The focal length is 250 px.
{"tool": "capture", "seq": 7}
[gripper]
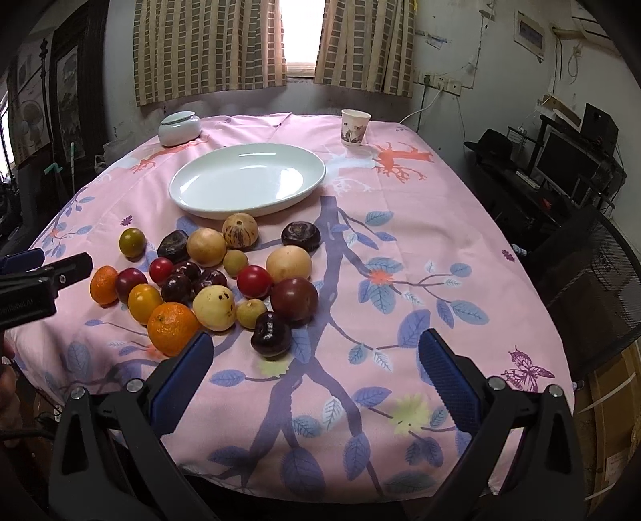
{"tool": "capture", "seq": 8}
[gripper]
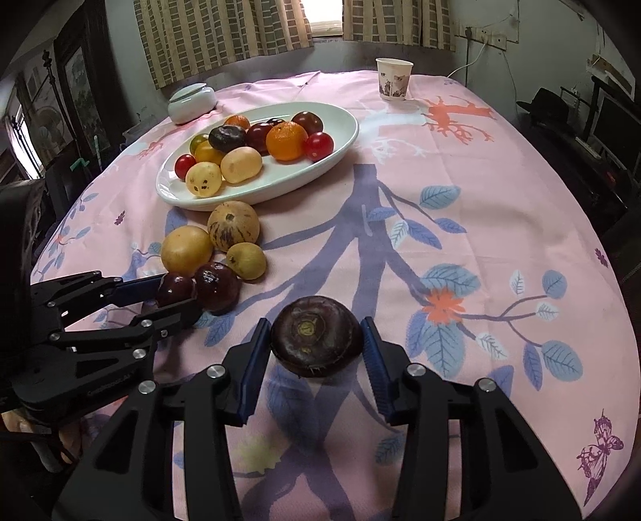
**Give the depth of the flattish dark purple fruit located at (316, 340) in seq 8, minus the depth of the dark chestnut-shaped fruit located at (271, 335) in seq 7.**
-7 cm

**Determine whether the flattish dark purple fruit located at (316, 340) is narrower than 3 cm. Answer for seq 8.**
No

